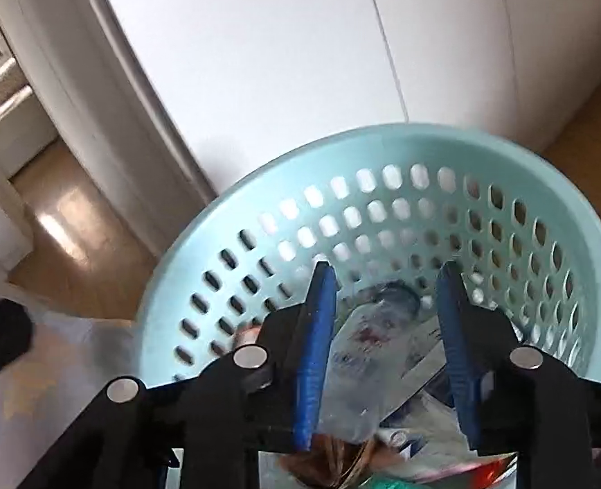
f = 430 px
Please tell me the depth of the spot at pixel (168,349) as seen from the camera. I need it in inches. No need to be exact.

10 in

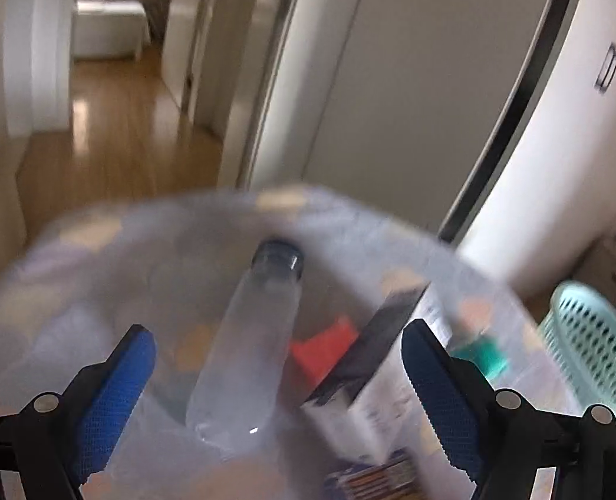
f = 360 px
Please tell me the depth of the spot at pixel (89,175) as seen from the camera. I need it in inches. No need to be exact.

59 in

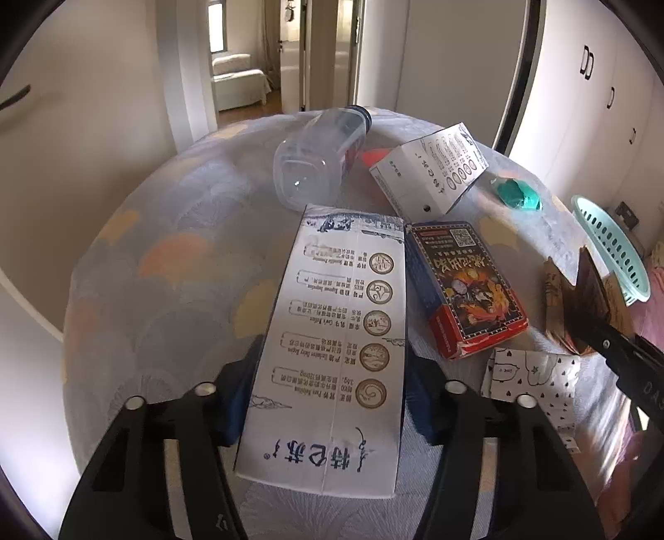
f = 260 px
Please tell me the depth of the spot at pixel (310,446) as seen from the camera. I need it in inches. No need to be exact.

3 in

